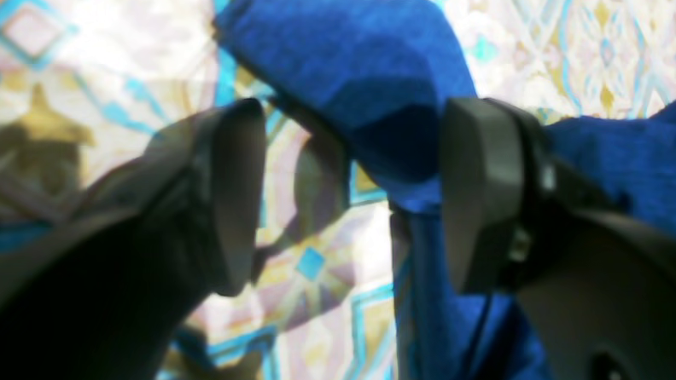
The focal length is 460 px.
From where this photo was taken, how far away is pixel (559, 41)?
Answer: 217 millimeters
Can you tell how far pixel (137, 56) is from the camera?
Answer: 110 millimeters
How far away from the viewer does pixel (343, 184) sit?
Answer: 143 millimeters
What is the true 3D distance from pixel (436, 266) to pixel (559, 41)?
Answer: 143 millimeters
